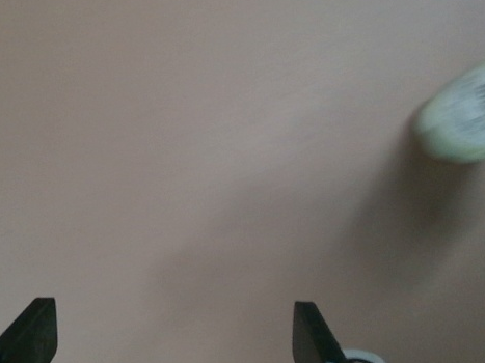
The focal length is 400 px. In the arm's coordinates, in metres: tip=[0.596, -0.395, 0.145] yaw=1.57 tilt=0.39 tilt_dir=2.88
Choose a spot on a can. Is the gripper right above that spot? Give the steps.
Can: at (478, 111)
Going straight down, the gripper lands at: (168, 307)
Gap right in the picture ≈ 0.228 m
Gap up in the picture ≈ 0.136 m
Picture right, in the arm's axes = (cos(yaw), sin(yaw)) = (cos(1.57), sin(1.57)) = (0.001, 1.000)
Picture up, in the arm's axes = (-sin(yaw), cos(yaw)) = (-1.000, 0.001)
Move = gap right × picture right + gap up × picture up = 0.228 × (0.001, 1.000) + 0.136 × (-1.000, 0.001) = (-0.136, 0.228) m
Target = tip + move = (0.596, -0.395) + (-0.136, 0.228) = (0.460, -0.167) m
Length of the move = √((-0.136)² + 0.228²) = 0.265 m
Lined up (within 0.02 m)? 0.265 ≥ 0.02, so no
